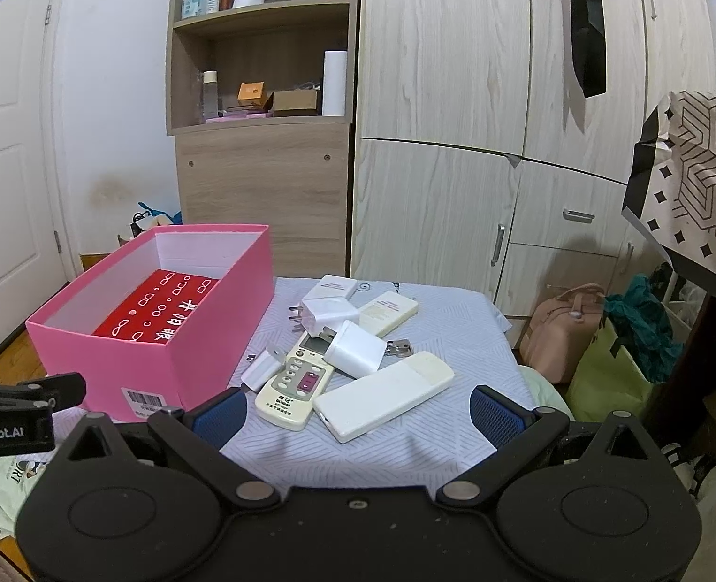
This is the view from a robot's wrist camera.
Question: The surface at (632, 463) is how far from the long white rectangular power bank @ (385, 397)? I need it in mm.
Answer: 273 millimeters

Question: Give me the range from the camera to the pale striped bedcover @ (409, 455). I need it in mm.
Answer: 279 millimeters

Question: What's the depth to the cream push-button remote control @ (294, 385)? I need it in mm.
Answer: 330 millimeters

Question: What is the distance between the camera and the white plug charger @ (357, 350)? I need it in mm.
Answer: 358 millimeters

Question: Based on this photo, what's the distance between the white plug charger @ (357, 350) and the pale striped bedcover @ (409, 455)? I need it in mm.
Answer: 122 millimeters

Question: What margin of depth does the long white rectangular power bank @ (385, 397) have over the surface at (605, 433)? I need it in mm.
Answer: 249 millimeters

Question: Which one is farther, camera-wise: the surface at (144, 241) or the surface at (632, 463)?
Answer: the surface at (144, 241)

